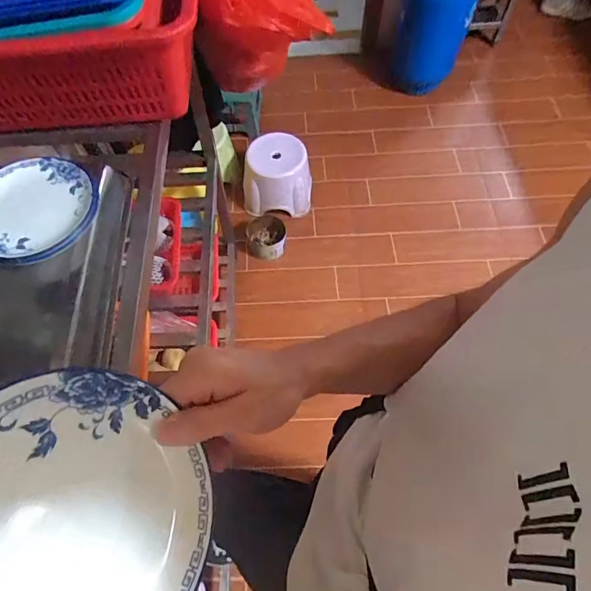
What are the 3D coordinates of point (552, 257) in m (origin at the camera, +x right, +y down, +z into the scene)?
(0.157, -0.023, 0.275)

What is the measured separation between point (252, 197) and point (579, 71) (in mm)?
1721

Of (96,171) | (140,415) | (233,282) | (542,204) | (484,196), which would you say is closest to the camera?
(140,415)

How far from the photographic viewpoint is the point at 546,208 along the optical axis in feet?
5.783

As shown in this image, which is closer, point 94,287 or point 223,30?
point 94,287

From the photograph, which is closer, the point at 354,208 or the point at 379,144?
the point at 354,208

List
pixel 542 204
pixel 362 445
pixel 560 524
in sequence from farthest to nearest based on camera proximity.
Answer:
pixel 542 204 → pixel 362 445 → pixel 560 524

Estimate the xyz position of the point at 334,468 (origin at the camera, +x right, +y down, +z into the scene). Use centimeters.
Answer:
(5.1, 22.7, 56.4)

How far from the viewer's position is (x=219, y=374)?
0.273 metres

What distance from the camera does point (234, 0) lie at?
0.663 metres

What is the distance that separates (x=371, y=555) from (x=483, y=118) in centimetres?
215.4

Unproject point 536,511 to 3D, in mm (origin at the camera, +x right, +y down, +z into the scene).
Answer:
(124, 112, 228)

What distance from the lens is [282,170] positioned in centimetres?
163.4

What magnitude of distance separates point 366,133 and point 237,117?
635 mm

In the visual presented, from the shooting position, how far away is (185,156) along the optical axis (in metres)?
1.194

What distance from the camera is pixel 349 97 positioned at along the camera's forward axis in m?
2.314

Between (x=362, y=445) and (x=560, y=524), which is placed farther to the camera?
(x=362, y=445)

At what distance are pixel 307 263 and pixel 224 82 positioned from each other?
79.8 centimetres

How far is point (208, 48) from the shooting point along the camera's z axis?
0.876 meters

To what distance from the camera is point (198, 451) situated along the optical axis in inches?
10.85

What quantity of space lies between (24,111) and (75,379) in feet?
1.891

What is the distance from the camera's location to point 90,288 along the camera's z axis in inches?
22.26

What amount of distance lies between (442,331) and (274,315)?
119.5 cm
